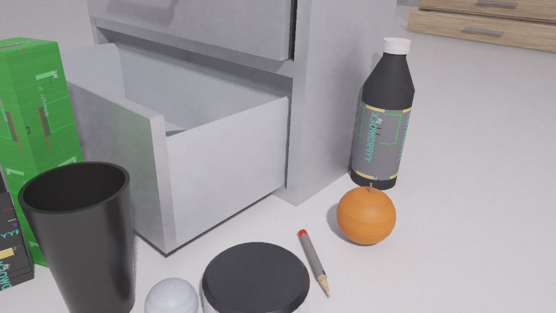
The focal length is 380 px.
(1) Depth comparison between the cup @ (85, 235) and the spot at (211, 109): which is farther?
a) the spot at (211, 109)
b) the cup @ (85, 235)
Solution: a) the spot at (211, 109)
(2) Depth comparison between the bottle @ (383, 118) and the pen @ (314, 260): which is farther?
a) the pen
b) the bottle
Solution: b) the bottle
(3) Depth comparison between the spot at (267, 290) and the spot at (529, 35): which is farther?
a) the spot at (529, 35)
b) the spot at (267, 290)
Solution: a) the spot at (529, 35)
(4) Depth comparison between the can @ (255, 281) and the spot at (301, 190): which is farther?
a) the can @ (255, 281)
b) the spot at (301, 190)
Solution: b) the spot at (301, 190)
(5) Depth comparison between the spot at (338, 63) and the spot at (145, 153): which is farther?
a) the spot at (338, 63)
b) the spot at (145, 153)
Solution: a) the spot at (338, 63)
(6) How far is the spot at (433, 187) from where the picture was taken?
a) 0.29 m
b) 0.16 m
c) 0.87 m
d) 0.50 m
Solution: d) 0.50 m
